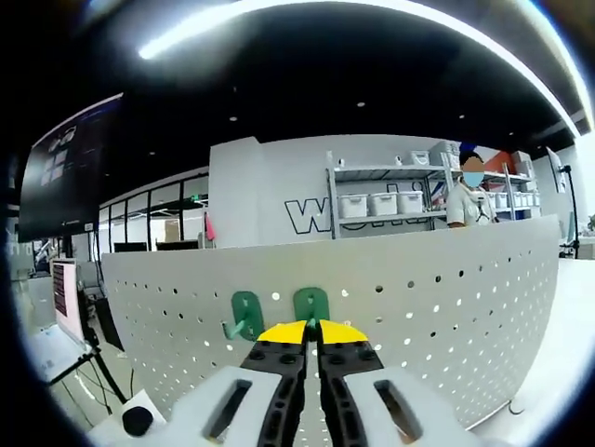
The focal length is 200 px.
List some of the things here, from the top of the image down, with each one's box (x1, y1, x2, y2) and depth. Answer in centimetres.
1. white storage bin: [403, 151, 430, 167], 217.0 cm
2. grey metal shelf: [334, 165, 446, 183], 228.8 cm
3. white storage bin: [397, 191, 423, 214], 205.5 cm
4. white storage bin: [369, 192, 398, 216], 205.7 cm
5. white storage bin: [338, 195, 367, 218], 203.4 cm
6. large black monitor: [156, 240, 199, 251], 283.4 cm

